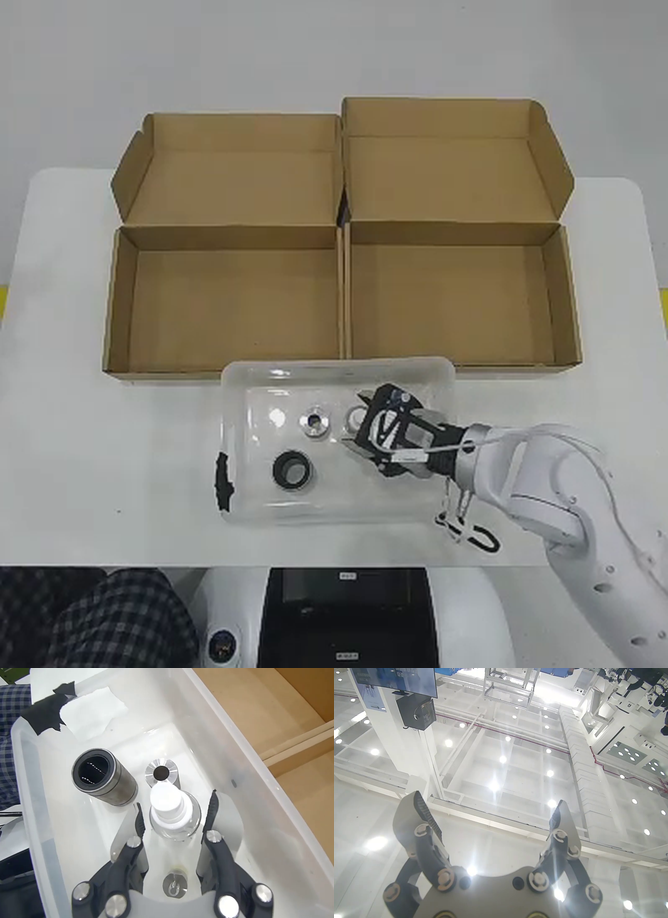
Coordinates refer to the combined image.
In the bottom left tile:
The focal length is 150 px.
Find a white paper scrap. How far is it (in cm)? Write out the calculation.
Pixel: (90, 714)
Edge pixels: (80, 696), (105, 727)
Apparent size = √((105 - 80)² + (727 - 696)²) = 40 px
True size ≈ 4.5 cm
Depth = focal length × true size / apparent size = 150 × 4.5 / 40 = 16.9 cm
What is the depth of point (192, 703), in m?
0.156
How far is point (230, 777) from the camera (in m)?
0.155
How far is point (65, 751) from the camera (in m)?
0.204
